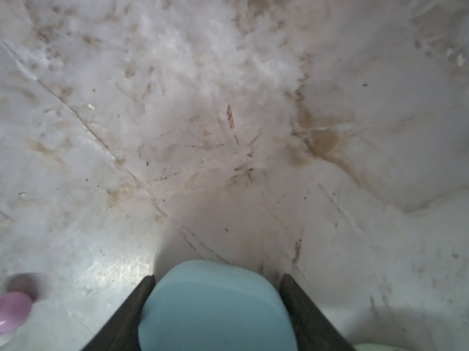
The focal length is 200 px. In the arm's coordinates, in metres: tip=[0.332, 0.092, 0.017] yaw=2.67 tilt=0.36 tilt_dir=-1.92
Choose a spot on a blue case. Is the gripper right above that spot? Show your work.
Blue case: pixel (214, 312)
Going straight down, the gripper lands at: (216, 285)
Gap right in the image ~ 0.001 m
Gap up in the image ~ 0.005 m (as if seen from straight overhead; perspective puts the point's pixel below the landing spot)
Image right, in the arm's axes = (cos(yaw), sin(yaw)) = (cos(2.67), sin(2.67)) = (-0.891, 0.454)
Image up, in the arm's axes = (-sin(yaw), cos(yaw)) = (-0.454, -0.891)
Move = gap right * image right + gap up * image up = 0.001 * (-0.891, 0.454) + 0.005 * (-0.454, -0.891) = (-0.003, -0.004) m
Goal = tip + move = (0.332, 0.092) + (-0.003, -0.004) = (0.329, 0.088) m
Distance to move = sqrt((-0.003)**2 + (-0.004)**2) = 0.005 m
Lined up (within 0.02 m)? 0.005 < 0.02, so yes
